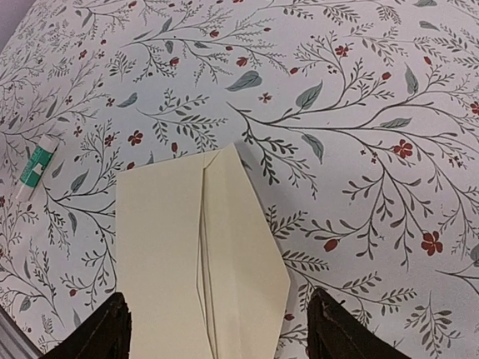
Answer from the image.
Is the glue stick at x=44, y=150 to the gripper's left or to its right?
left
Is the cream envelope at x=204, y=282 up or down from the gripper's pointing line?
down
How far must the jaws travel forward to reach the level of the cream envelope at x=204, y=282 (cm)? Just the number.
8.6
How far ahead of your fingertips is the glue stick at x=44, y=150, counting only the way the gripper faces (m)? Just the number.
0.217
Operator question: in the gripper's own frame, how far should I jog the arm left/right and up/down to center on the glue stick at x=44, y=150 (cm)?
left by 20.5, down by 3.0
